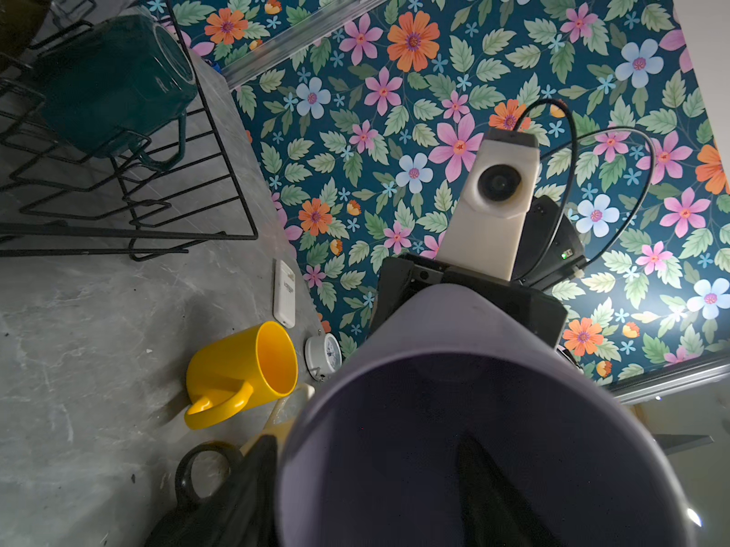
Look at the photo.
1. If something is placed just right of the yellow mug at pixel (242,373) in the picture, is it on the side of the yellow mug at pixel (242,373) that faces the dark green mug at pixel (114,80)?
No.
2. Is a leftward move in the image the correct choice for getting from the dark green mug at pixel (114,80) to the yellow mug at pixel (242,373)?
No.
